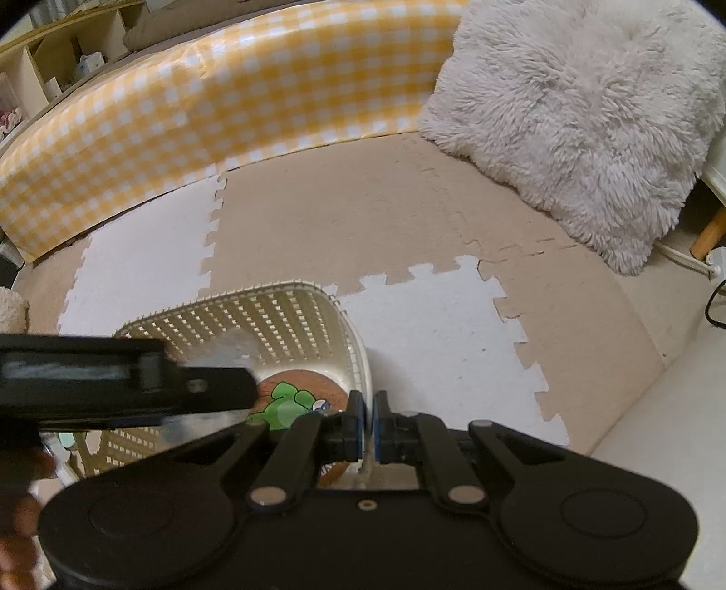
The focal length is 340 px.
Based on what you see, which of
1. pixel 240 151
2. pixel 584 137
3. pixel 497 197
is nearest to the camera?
pixel 584 137

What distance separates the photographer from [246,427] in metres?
0.083

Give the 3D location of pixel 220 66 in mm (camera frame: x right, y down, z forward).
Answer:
(-191, -315, 309)

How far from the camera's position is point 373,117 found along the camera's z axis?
0.454 metres

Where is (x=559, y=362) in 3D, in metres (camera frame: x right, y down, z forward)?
(0.161, 0.041, 0.255)

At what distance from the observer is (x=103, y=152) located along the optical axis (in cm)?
34.6

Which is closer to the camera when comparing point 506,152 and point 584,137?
point 584,137

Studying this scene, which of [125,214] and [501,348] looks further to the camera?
[125,214]

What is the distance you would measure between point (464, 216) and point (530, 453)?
327mm

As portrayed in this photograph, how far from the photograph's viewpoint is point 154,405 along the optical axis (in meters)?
0.078

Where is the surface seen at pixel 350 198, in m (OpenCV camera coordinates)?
(-0.025, -0.141, 0.391)

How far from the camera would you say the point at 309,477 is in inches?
2.55

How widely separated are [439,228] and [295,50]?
11.59 inches

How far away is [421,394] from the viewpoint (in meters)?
0.255

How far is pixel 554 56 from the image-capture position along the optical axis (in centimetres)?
21.9

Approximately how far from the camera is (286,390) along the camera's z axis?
0.253 meters

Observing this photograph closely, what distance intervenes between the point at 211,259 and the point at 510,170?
0.364 meters

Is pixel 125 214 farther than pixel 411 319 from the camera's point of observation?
Yes

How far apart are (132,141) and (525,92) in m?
0.518

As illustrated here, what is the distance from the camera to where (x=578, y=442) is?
216mm

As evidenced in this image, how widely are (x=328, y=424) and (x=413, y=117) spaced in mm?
502

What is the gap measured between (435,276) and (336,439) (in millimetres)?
244

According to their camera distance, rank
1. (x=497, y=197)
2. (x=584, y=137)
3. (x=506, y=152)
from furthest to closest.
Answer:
(x=497, y=197) → (x=506, y=152) → (x=584, y=137)
